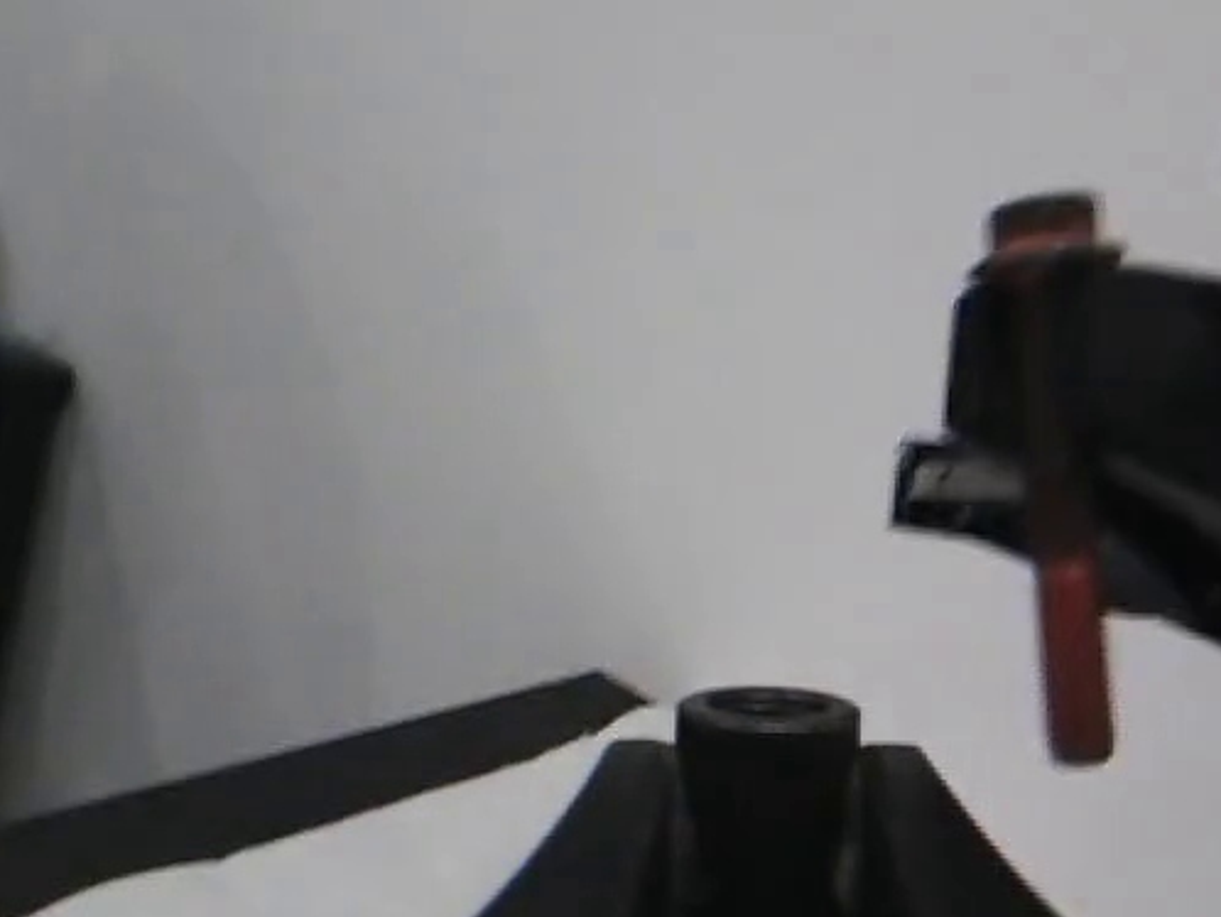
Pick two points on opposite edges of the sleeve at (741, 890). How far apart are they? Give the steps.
Real size: about 1.4 cm
Edge pixels: (680, 889), (849, 892)
Size in pixels = sqrt((849 - 680)^2 + (892 - 889)^2) = 169 px
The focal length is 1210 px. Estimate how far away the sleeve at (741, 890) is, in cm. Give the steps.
Distance from the camera = focal length * real size / size in pixels = 1210 * 1.4 / 169 = 10.0 cm
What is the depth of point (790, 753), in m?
0.10
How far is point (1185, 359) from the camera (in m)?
0.16
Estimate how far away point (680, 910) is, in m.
0.10
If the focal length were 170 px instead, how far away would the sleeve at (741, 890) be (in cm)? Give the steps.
Distance from the camera = focal length * real size / size in pixels = 170 * 1.4 / 169 = 1.4 cm
